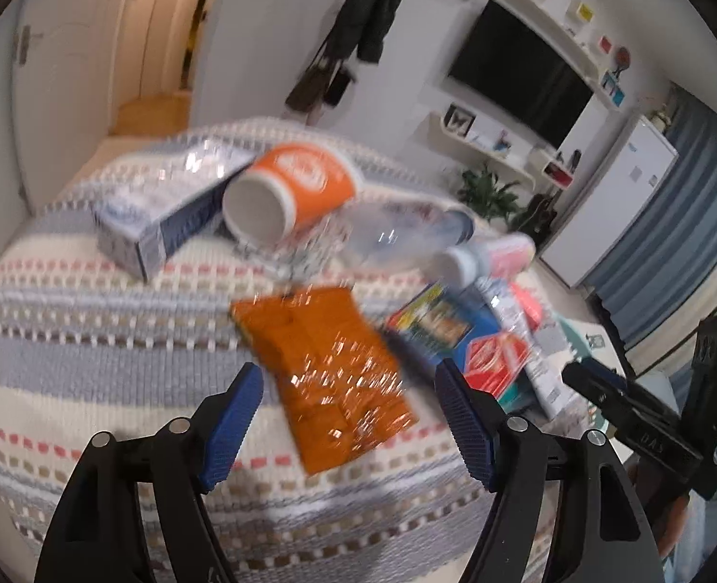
- If I'm looking through this camera, how far away is the spot at (590, 162), in cm? Round it. Write numbers in words.
- one hundred eighty centimetres
- Compare the depth of the spot at (142, 424) and the spot at (265, 214). Which is farther?
- the spot at (265, 214)
- From where this photo was taken, how far away is the spot at (555, 119), in cm? Round it. Write numbers in words.
- one hundred forty-seven centimetres
- how far away is the spot at (474, 52) from the spot at (265, 214)
(in cm) Round it. Write numbers in words.
- one hundred seventy-four centimetres
- How much distance separates the camera from the spot at (160, 390), in cm? Round it. Write numbers in words.
- fourteen centimetres
- Which is closest to the camera between the spot at (474, 52) and the spot at (111, 376)?
- the spot at (111, 376)
- The spot at (590, 162) from the spot at (142, 424), distance, in cm? Round it. Write numbers in words.
- two hundred ninety-seven centimetres
